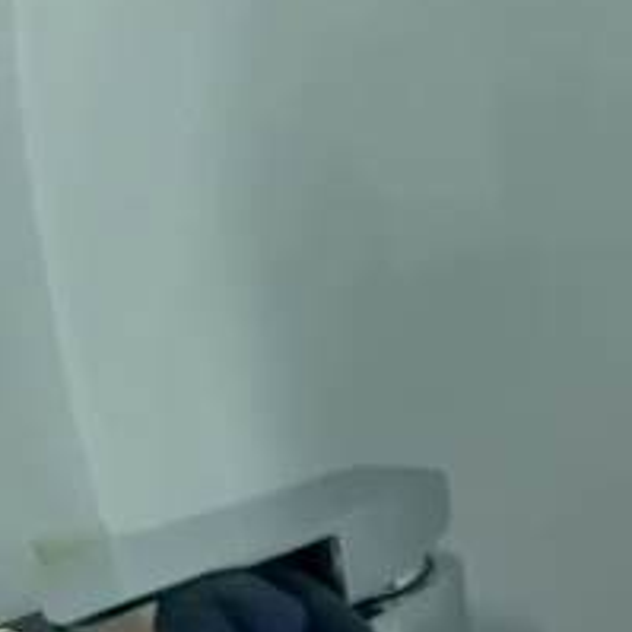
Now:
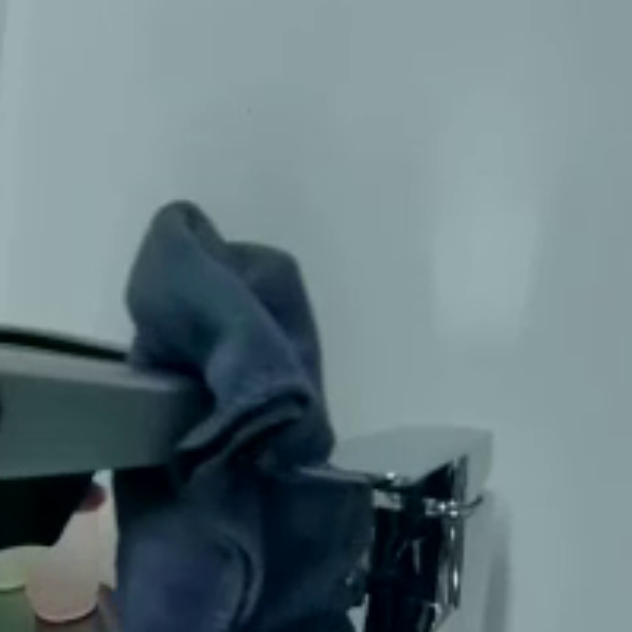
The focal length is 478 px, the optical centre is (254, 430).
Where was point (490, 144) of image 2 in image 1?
[410, 51]
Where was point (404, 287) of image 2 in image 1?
[357, 274]
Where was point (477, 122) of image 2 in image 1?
[389, 29]
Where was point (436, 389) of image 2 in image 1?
[418, 401]
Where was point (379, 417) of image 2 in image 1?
[364, 445]
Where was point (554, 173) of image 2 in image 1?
[499, 55]
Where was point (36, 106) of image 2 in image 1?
[47, 167]
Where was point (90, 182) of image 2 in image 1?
[93, 231]
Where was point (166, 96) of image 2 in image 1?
[124, 126]
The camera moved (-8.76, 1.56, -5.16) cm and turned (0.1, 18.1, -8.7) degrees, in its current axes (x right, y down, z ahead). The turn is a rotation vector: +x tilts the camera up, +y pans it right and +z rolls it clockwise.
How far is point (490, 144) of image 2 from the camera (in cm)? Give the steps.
Match in image 1: (410, 51)
Lens distortion: too large to triangulate
Depth by eye ~ 20.1 cm
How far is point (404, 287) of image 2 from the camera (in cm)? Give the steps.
Match in image 1: (357, 274)
Lens distortion: too large to triangulate
Depth by eye ~ 23.9 cm
